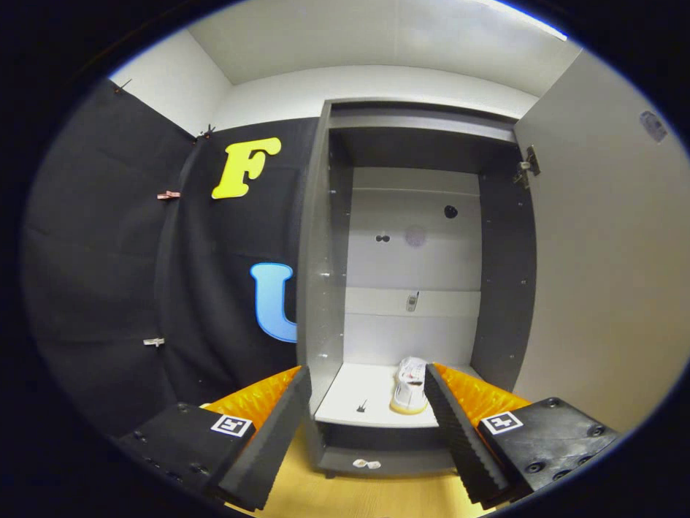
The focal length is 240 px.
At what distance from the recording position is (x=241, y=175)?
2.788 ft

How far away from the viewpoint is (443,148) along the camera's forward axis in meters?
0.419

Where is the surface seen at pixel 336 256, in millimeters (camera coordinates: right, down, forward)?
(-18, -5, 477)

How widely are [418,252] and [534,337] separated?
0.373m

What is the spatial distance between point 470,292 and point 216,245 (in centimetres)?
85.8

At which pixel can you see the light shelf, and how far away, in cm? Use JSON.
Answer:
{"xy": [364, 404], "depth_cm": 36.2}

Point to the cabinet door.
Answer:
[612, 272]

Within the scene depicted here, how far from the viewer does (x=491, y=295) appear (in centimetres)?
46.1

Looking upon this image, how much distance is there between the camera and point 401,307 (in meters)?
0.572

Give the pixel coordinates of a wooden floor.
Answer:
(350,499)

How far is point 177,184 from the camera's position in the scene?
875mm

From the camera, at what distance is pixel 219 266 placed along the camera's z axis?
78.9 centimetres

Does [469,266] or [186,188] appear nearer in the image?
[469,266]

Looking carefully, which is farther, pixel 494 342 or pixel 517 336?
pixel 494 342

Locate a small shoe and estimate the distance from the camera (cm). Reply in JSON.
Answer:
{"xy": [409, 386], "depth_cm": 37.3}

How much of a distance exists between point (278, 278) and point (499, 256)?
62.7cm

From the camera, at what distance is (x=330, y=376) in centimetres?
43.3

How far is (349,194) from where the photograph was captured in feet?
1.918

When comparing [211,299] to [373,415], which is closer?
[373,415]

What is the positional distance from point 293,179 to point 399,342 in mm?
704

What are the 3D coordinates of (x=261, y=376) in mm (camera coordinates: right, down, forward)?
(-300, 454, 693)
